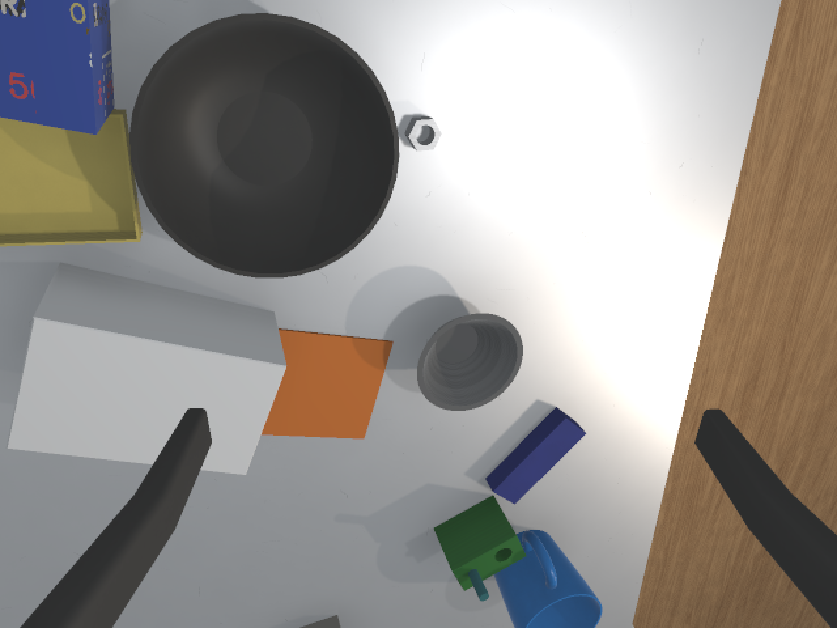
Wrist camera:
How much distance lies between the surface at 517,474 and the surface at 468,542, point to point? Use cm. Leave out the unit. 7
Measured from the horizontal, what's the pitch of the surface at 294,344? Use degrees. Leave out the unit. 0
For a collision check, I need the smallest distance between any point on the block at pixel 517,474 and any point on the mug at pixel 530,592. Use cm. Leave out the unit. 3
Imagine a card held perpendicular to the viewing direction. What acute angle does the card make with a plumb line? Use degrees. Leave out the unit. 57
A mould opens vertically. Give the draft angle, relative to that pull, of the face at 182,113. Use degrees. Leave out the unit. 46
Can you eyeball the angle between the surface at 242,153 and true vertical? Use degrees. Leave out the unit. 90
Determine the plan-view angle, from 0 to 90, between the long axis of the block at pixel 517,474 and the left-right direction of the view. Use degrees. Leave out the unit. 46
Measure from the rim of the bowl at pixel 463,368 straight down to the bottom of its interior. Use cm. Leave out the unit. 3
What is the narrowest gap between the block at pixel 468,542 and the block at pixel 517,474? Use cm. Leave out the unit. 1
